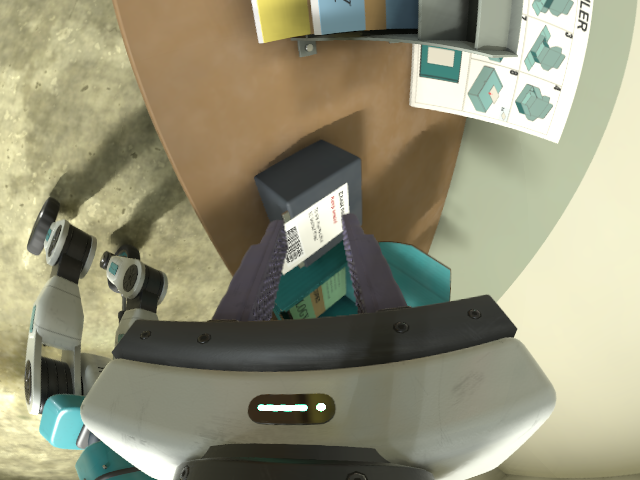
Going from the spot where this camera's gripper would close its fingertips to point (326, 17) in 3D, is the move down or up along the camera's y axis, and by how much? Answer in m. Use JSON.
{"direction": "up", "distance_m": 0.164}

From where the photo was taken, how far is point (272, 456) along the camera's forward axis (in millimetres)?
35

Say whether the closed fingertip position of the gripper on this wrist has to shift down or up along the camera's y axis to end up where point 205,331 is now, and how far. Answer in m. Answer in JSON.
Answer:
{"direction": "down", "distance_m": 0.036}

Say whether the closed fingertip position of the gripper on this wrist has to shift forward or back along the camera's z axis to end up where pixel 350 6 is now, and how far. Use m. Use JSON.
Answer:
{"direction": "back", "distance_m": 0.051}

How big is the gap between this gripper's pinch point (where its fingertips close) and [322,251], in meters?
0.152

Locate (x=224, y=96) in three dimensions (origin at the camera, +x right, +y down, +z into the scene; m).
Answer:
(-0.094, -0.141, 0.224)

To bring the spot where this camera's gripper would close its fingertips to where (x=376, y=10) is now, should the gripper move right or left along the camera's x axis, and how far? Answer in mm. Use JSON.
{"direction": "right", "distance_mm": 55}

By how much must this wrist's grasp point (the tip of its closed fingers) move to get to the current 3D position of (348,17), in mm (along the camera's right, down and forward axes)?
(28, -176, -44)

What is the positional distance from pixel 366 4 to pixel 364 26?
22mm

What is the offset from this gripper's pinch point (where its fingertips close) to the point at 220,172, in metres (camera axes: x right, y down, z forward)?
(-0.105, -0.067, 0.064)

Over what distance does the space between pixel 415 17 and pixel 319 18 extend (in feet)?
0.440

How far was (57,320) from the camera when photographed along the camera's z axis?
34.0 centimetres

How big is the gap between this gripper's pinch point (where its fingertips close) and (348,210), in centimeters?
14.4

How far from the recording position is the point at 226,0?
0.160 meters

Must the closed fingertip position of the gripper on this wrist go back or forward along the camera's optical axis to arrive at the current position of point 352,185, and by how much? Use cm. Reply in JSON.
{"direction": "forward", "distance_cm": 11.0}

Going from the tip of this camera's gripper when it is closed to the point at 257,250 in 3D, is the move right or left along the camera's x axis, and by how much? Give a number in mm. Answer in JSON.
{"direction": "left", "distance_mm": 32}

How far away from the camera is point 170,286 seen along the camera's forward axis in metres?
1.232

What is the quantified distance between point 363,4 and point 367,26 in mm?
22

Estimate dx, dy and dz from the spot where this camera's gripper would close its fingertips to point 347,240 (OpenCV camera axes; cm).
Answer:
(2.1, 0.7, -4.8)

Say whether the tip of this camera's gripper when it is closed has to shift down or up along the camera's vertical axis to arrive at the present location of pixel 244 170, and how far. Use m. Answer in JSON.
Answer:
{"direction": "up", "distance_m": 0.074}
